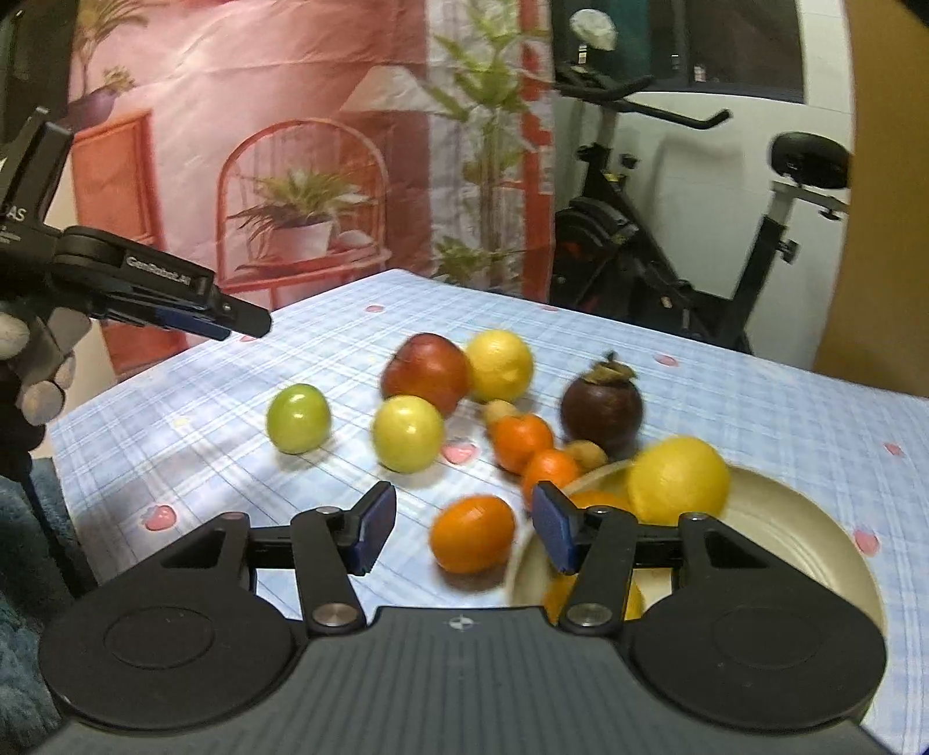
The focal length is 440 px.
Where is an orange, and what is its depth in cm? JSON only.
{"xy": [473, 540], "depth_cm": 17.8}
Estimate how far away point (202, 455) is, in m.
0.268
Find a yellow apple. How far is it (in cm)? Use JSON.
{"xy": [406, 432], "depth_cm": 23.8}
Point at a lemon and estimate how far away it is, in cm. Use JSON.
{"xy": [676, 479], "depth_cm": 17.2}
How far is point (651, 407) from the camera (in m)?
0.312
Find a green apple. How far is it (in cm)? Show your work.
Position in the image: (298, 418)
Opposite edges: (298, 384), (298, 455)
Size in pixels = 455 - 384 = 71 px
Real size ≈ 4.4 cm
Depth = focal length × real size / size in pixels = 440 × 4.4 / 71 = 27.3 cm
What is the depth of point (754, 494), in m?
0.195
